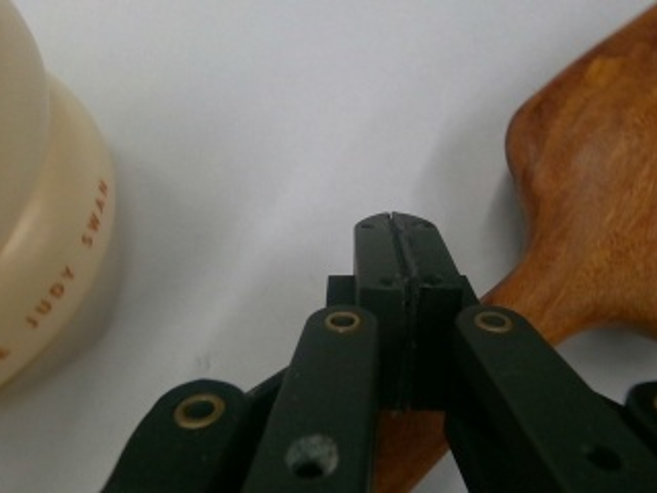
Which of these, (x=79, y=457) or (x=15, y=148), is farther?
(x=79, y=457)

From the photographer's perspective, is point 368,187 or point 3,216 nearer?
point 3,216

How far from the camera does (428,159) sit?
0.14m

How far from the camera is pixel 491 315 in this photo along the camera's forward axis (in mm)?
75

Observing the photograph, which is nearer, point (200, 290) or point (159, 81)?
point (200, 290)

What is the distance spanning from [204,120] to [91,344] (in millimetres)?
76

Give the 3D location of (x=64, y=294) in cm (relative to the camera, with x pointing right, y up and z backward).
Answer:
(-6.0, -1.1, -10.4)

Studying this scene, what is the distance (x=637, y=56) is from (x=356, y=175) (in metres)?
0.08

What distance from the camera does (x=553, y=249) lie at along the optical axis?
3.97 inches

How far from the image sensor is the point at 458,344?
7.2 centimetres

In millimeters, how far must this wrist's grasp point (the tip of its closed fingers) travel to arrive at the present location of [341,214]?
26

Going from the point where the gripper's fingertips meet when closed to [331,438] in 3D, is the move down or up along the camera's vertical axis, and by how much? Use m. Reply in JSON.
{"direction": "down", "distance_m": 0.020}

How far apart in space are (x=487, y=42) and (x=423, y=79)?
32 mm

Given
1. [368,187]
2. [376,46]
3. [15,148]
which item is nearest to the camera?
[15,148]

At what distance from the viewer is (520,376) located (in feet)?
0.20

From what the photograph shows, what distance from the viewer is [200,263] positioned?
12.7 cm

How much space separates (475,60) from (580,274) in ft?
0.31

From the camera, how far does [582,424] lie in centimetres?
5.1

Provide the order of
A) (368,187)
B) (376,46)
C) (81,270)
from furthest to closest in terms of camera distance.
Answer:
(376,46), (368,187), (81,270)

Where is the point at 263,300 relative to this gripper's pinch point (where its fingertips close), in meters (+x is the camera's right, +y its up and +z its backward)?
(-0.032, -0.013, -0.011)

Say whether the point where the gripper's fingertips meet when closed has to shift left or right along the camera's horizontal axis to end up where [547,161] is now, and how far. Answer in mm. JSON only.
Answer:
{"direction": "right", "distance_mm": 40}

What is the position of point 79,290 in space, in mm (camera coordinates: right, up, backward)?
(-59, -11, -108)

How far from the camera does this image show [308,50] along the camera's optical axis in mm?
160

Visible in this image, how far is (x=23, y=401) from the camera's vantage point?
112mm

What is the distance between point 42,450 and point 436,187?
4.90 inches

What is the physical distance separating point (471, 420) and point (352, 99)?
0.11 metres

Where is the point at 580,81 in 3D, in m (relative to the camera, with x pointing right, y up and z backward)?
(0.064, 0.042, -0.110)
